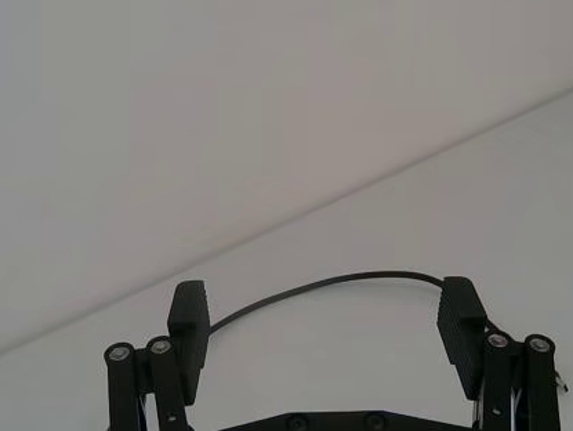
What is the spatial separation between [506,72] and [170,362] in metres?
0.604

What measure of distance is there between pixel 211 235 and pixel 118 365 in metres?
0.352

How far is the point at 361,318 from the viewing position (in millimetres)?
385

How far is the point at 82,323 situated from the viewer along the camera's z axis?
456 millimetres

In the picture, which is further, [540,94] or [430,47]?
[540,94]

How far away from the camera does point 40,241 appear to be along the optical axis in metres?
0.420

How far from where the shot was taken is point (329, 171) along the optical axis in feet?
1.781

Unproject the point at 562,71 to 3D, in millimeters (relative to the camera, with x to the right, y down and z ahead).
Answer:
(349, -182, 681)

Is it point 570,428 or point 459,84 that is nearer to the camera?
point 570,428

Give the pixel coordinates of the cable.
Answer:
[334, 281]

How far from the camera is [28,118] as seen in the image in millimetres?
393

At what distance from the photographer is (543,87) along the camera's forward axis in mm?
674

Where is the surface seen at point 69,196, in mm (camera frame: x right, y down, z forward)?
(-166, -14, 423)

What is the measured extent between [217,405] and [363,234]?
0.213 metres

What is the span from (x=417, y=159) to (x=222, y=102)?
0.243 meters

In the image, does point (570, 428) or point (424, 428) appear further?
point (570, 428)

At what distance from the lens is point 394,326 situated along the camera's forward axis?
14.45 inches

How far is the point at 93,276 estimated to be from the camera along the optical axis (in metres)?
0.449
